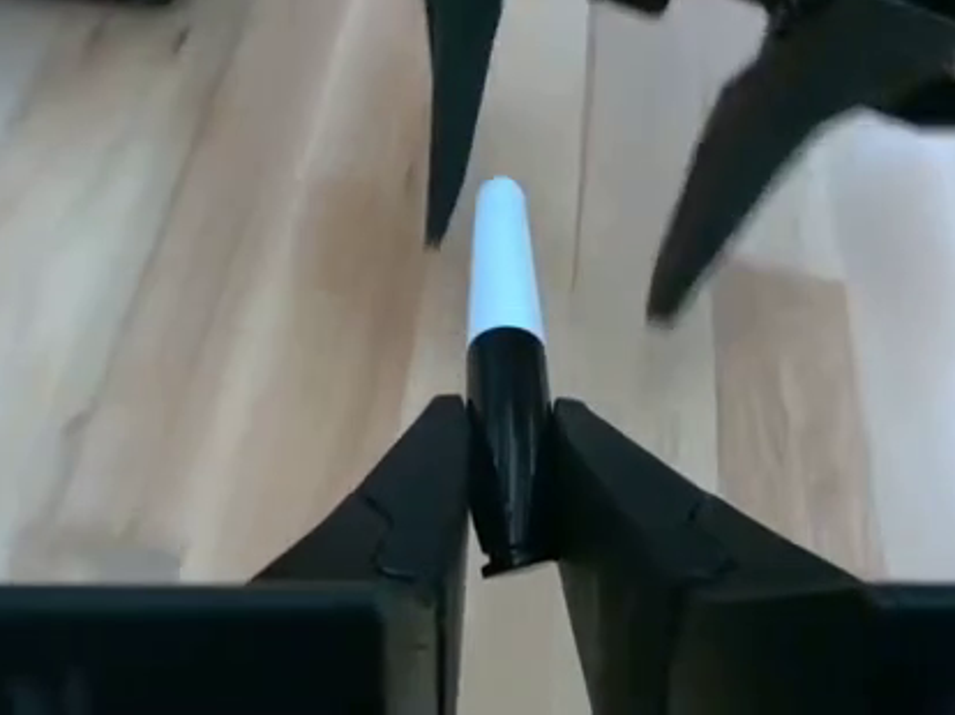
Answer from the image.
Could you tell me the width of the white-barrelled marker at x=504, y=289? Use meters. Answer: Best guess: 0.01 meters.
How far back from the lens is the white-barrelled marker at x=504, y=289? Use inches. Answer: The depth is 5 inches.
